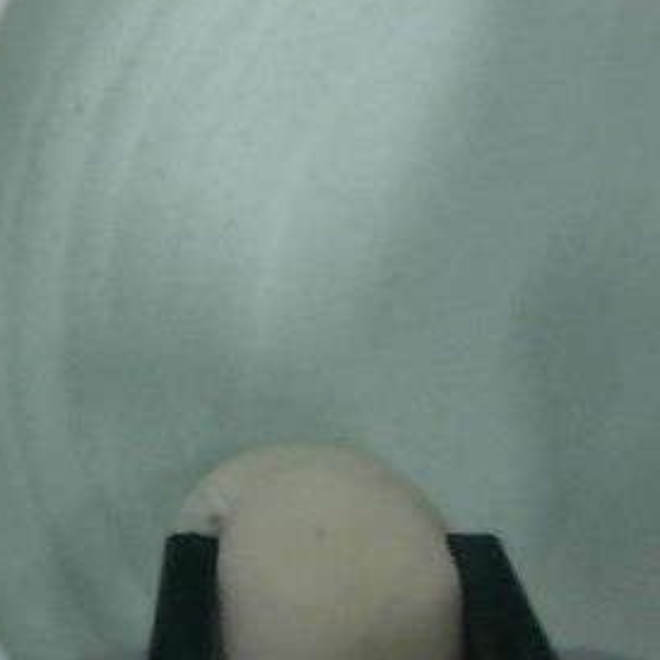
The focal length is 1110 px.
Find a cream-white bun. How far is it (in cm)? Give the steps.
Position in the image: (336, 588)
Edges: (222, 635), (458, 600)
Size in the image = √((458 − 222)² + (635 − 600)²) = 239 px
Actual size ≈ 2.9 cm
Depth = focal length × actual size / size in the image = 1110 × 2.9 / 239 = 13.5 cm
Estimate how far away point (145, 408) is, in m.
0.16
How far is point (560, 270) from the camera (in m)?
0.16
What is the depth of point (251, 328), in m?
0.16
